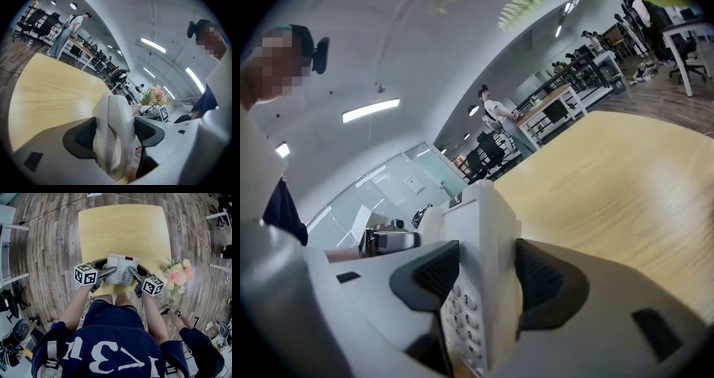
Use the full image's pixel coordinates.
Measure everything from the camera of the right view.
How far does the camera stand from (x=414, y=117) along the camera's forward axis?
11.634 ft

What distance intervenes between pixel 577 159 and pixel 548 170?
9.0 centimetres

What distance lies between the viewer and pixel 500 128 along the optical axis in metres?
1.970

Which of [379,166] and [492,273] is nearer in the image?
[492,273]

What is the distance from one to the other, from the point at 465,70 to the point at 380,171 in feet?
10.559

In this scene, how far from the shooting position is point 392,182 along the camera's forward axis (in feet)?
8.681

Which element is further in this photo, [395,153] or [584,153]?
[395,153]

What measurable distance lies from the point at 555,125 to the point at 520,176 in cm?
298.5

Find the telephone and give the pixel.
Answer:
(480, 218)

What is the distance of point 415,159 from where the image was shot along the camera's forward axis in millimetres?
3323

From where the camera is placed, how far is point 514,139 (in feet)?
6.808

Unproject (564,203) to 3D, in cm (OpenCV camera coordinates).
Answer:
(16.0, 2.9, 19.1)

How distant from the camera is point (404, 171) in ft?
9.628

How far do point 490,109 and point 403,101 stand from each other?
3082 mm

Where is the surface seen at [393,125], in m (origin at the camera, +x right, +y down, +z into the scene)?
(-2.675, -1.964, 3.174)

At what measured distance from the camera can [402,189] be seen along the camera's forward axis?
2.741 metres

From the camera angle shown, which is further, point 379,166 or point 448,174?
point 448,174

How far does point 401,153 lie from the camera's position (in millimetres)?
3058
